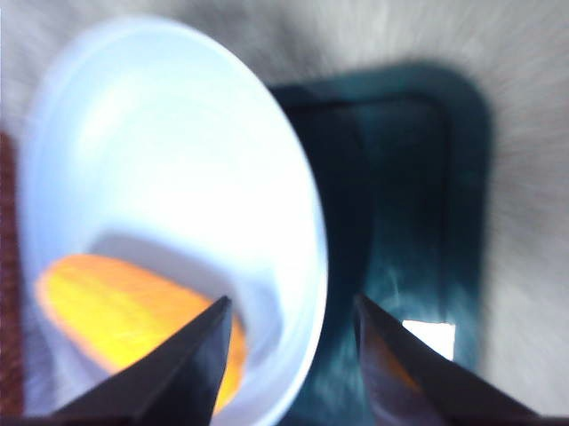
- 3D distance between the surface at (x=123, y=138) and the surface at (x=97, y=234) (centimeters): 6.6
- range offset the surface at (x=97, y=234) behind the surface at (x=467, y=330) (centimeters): 10.5
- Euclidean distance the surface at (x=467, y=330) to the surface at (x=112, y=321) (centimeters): 15.5
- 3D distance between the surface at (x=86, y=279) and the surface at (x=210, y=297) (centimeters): 6.8
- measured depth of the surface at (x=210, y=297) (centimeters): 20.4
